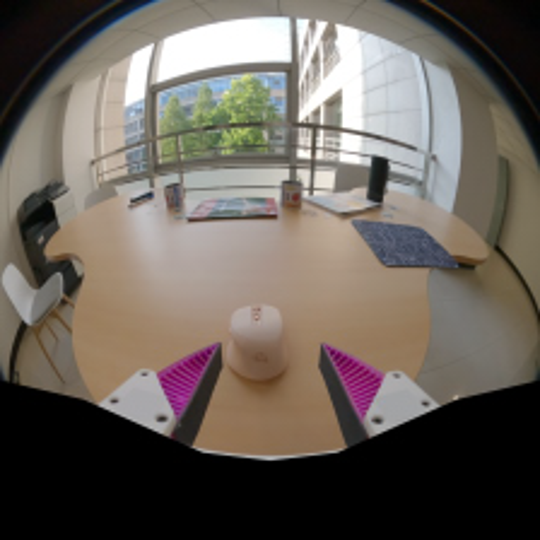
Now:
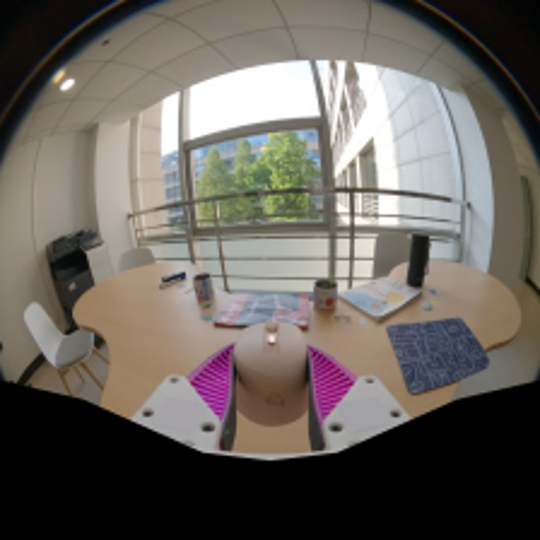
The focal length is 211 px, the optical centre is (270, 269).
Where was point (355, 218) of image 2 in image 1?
[316, 152]
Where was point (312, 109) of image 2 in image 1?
[283, 54]
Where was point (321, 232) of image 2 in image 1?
[282, 163]
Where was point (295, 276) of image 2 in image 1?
hidden
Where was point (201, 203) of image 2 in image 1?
[163, 140]
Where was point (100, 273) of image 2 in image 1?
[65, 218]
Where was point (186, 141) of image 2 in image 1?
[154, 84]
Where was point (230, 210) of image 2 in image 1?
[192, 145]
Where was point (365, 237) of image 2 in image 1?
[325, 170]
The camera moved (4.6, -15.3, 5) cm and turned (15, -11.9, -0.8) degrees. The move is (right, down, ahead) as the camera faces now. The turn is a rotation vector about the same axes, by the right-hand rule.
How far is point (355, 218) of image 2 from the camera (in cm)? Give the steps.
In image 1: (316, 152)
Lens distortion: too large to triangulate
Estimated depth ≈ 183.6 cm
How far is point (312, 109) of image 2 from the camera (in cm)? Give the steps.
In image 1: (283, 54)
Lens distortion: too large to triangulate
Estimated depth ≈ 153.2 cm
